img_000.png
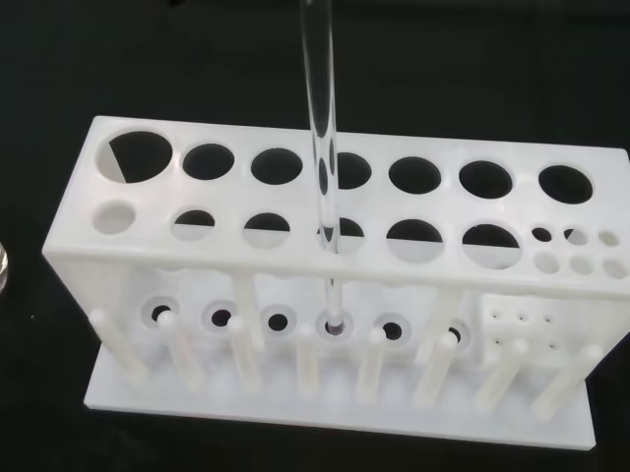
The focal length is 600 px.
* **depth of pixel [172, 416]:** 0.277 metres
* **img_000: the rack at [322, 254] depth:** 0.222 metres
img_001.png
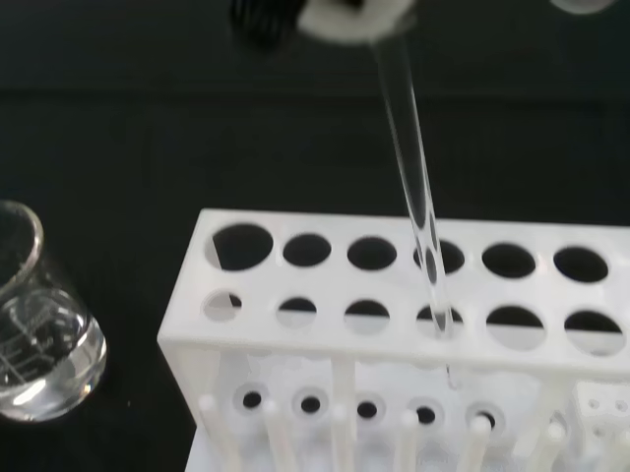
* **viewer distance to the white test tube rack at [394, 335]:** 0.229 metres
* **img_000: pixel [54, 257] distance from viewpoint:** 0.226 metres
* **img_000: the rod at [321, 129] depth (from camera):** 0.193 metres
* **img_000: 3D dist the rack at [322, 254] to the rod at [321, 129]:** 0.050 metres
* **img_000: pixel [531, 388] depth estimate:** 0.277 metres
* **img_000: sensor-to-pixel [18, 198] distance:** 0.346 metres
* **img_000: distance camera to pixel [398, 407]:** 0.274 metres
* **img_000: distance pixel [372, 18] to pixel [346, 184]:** 0.227 metres
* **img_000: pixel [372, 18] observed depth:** 0.435 metres
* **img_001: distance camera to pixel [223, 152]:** 0.442 metres
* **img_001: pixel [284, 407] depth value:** 0.304 metres
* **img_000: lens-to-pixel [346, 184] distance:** 0.254 metres
